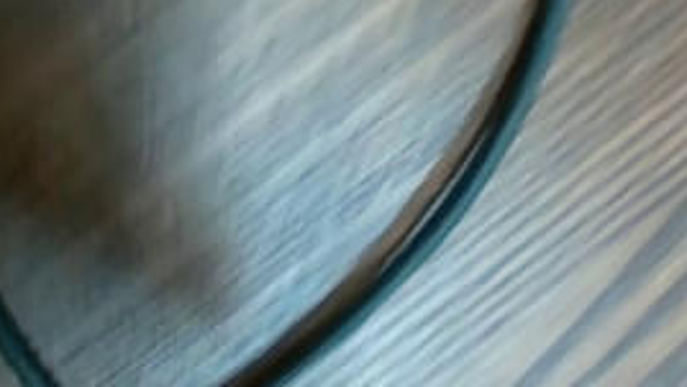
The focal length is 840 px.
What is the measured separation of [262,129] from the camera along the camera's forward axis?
4.14 inches

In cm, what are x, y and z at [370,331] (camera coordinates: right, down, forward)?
(0.4, 2.1, 12.4)

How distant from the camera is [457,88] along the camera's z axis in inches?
4.50

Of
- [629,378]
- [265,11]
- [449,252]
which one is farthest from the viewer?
[629,378]

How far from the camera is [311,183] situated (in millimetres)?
111

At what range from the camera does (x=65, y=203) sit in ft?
0.322

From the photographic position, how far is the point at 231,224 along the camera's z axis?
0.355ft

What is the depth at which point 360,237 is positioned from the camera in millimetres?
117

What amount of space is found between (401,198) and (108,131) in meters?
0.042

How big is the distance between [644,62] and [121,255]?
77 mm

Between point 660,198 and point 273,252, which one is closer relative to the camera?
point 273,252

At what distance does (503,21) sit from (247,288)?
0.158 ft

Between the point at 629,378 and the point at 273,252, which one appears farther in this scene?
the point at 629,378

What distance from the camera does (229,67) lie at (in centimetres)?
10.0

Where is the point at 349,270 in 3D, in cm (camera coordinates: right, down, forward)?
(0.1, 1.1, 11.8)

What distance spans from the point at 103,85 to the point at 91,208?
0.015m

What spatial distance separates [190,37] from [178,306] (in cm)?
3.6

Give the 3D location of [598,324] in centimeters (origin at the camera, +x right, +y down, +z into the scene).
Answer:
(4.1, 2.2, 14.2)

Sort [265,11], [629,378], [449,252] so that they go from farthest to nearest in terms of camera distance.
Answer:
[629,378] > [449,252] > [265,11]

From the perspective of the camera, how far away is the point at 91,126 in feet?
0.315

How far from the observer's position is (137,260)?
4.12 inches
